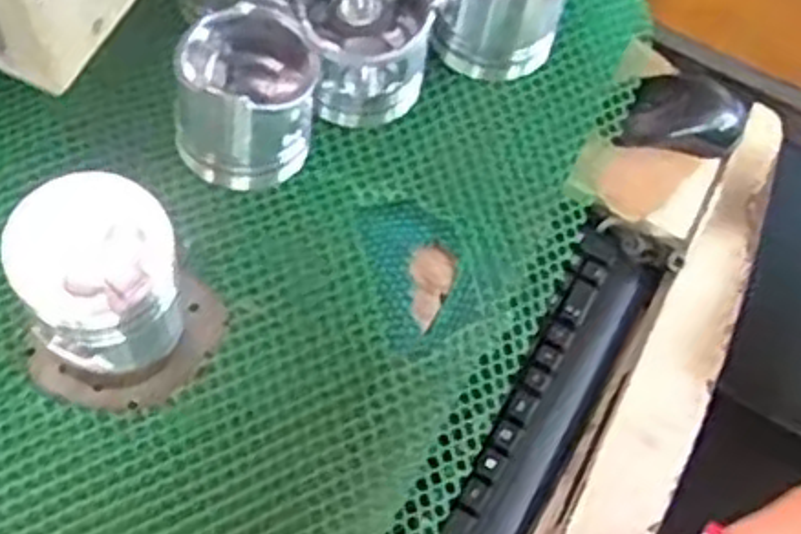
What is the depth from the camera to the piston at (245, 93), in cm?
69.4
